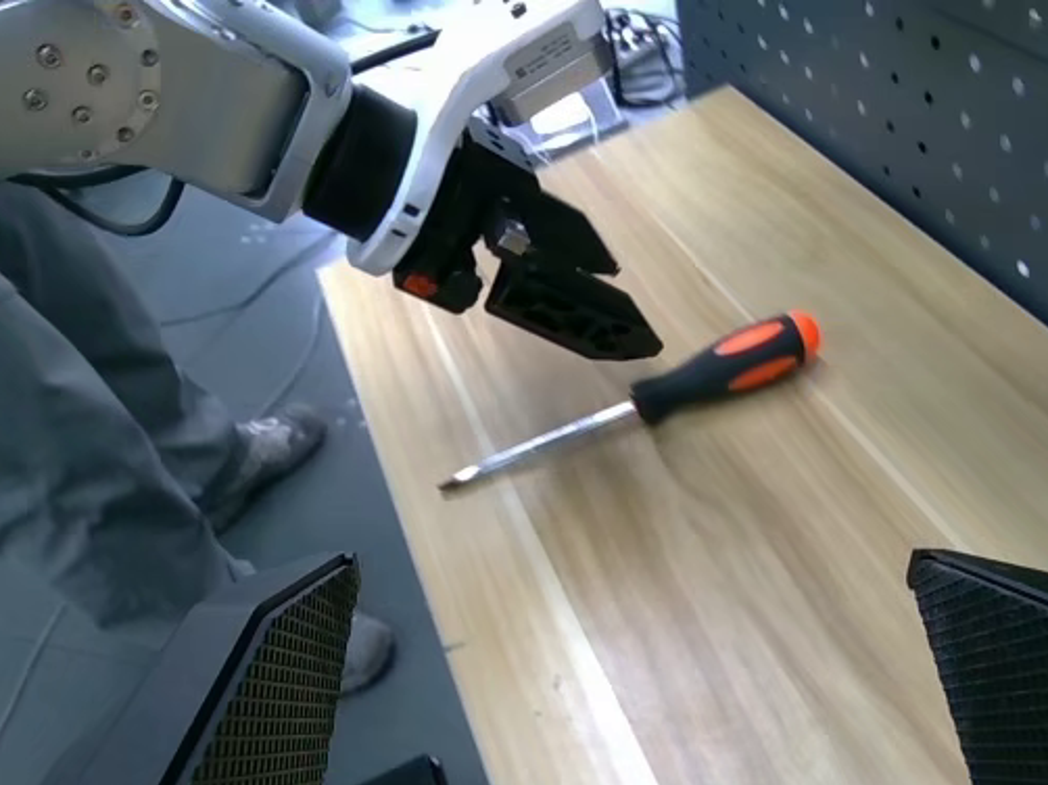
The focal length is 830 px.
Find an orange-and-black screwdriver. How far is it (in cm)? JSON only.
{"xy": [750, 360], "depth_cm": 35.4}
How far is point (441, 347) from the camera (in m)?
0.434
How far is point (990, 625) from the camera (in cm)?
8.7
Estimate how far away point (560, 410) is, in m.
0.385
